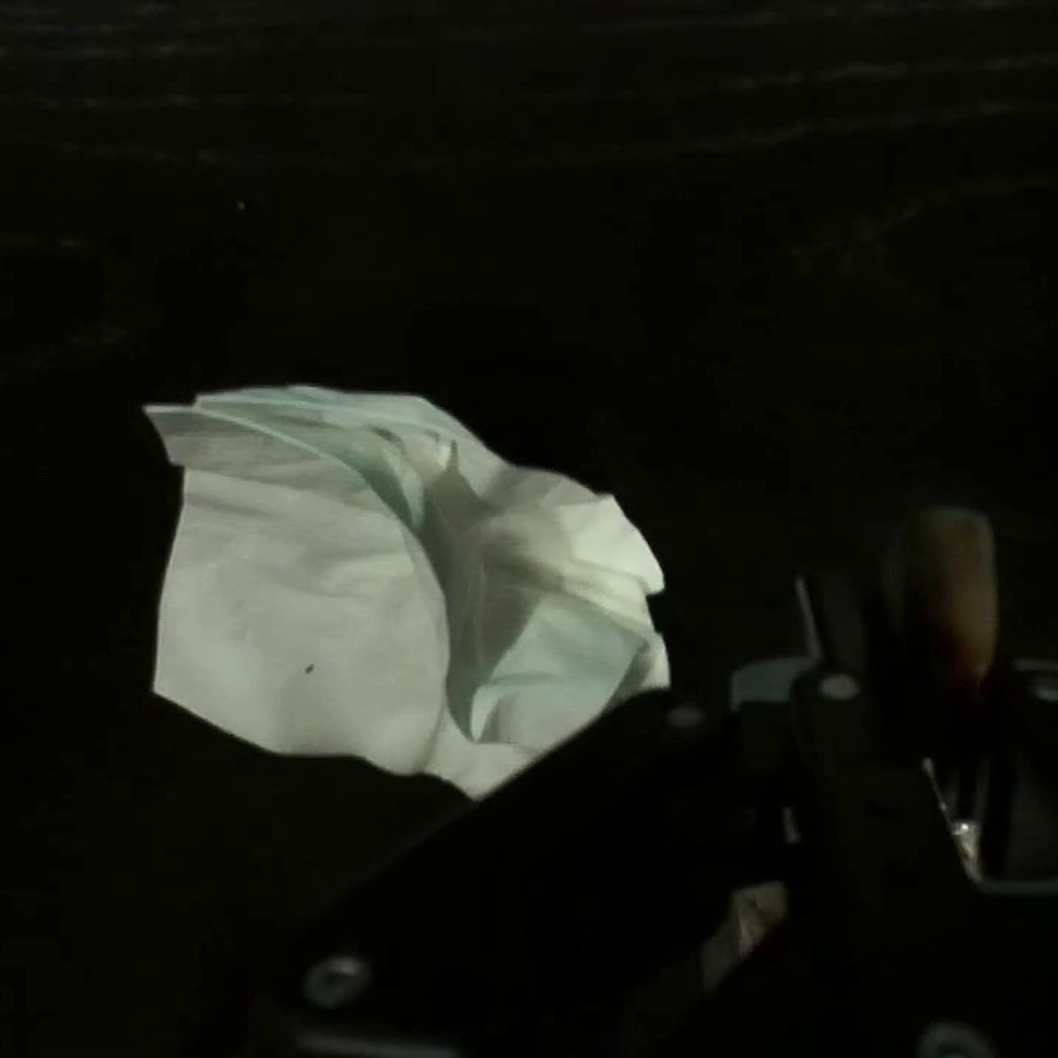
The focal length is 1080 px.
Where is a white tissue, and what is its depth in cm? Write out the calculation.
Location: (478, 614)
Opposite edges: (162, 597), (662, 584)
Apparent span = sqrt((662 - 162)**2 + (597 - 584)**2) = 500 px
Physical span ~ 14.4 cm
Distance from the camera = focal length * physical span / apparent span = 1080 * 14.4 / 500 = 31.1 cm
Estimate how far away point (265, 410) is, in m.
0.280
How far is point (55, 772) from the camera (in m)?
0.337
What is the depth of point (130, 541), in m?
0.304
